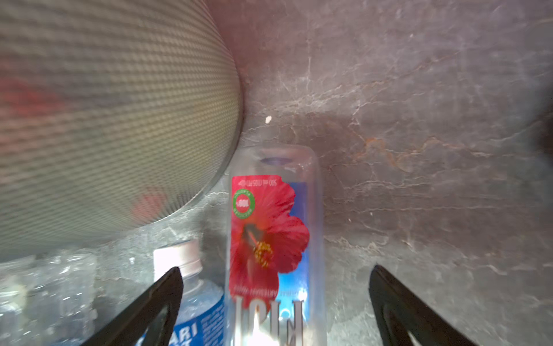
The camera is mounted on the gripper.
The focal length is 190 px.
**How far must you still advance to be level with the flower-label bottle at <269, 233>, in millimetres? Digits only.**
19

